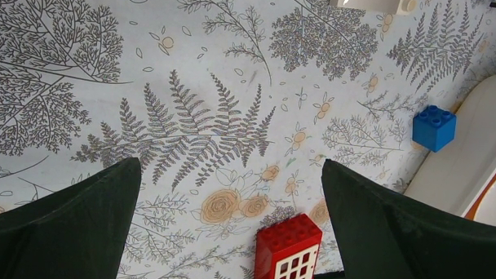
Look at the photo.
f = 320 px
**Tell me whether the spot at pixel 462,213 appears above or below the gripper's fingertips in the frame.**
The spot at pixel 462,213 appears below the gripper's fingertips in the frame.

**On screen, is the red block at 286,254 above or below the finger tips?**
In the shot, the red block at 286,254 is below the finger tips.

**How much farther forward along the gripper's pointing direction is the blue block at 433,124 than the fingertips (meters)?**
Still 0.152 m.

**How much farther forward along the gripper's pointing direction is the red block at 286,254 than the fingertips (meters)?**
Still 0.027 m.

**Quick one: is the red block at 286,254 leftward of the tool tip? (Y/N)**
N

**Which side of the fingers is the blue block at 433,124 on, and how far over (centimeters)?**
It comes to 22.6 cm to the right.

